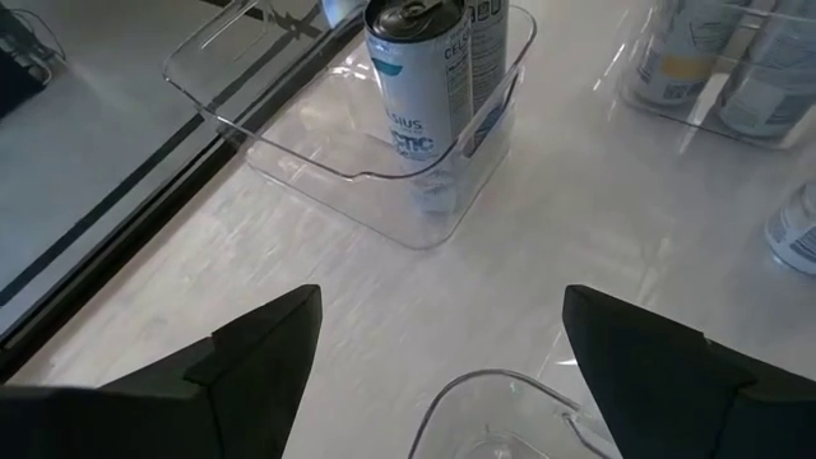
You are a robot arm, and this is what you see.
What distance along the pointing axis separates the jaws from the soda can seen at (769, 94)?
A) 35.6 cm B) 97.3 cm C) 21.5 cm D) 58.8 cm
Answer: C)
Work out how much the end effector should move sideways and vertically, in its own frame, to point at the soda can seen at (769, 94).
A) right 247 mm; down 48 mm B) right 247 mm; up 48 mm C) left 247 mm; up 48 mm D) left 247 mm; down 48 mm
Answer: B)
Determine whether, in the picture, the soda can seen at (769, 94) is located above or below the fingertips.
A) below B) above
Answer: B)
